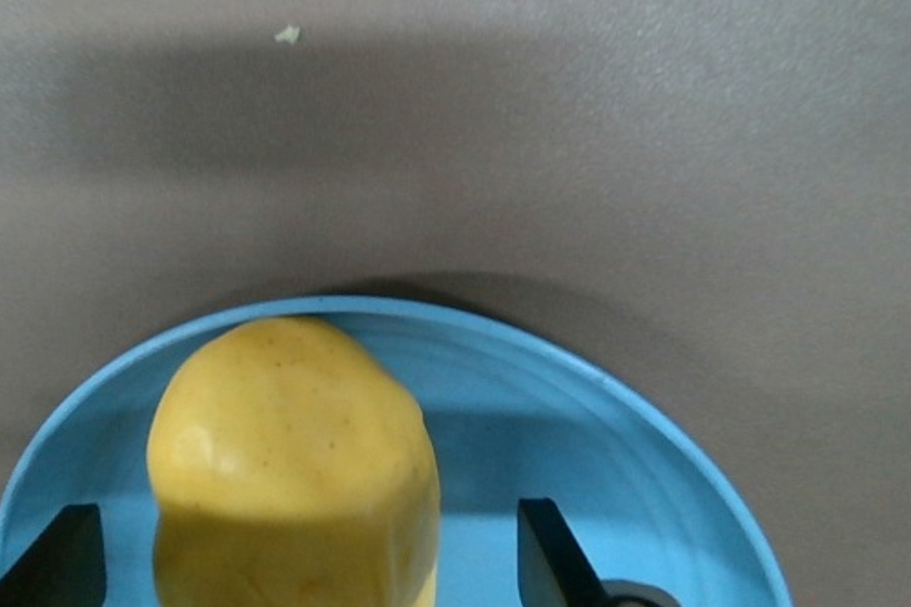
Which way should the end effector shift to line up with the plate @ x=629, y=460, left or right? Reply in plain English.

To grasp the plate, the jaws have to slide right.

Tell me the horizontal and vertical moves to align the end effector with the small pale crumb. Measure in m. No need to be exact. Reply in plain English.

Before approaching the small pale crumb, the arm must first move 0.00 m to the left and 0.11 m up.

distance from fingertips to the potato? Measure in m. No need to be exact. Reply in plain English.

The gap between the jaw tips and the potato is about 0.04 m.

